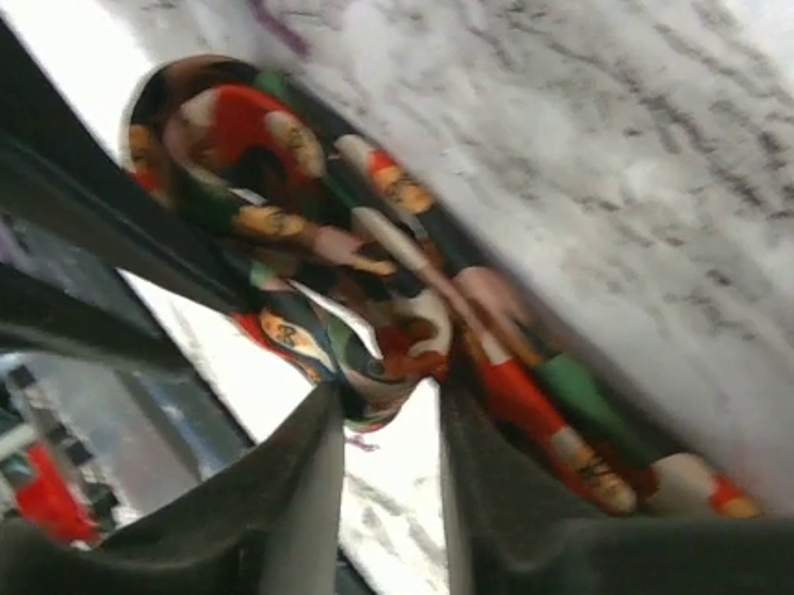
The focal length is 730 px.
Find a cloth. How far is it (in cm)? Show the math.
Pixel: (312, 214)
Endpoints: (344, 408), (485, 260)
Span in the image = √((485 - 344)² + (408 - 260)²) = 204 px
Actual span ≈ 4.0 cm
Distance from the camera = focal length × actual span / span in the image = 730 × 4.0 / 204 = 14.3 cm
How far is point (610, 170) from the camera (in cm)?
10.6
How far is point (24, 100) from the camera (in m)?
0.105
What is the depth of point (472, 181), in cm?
12.9
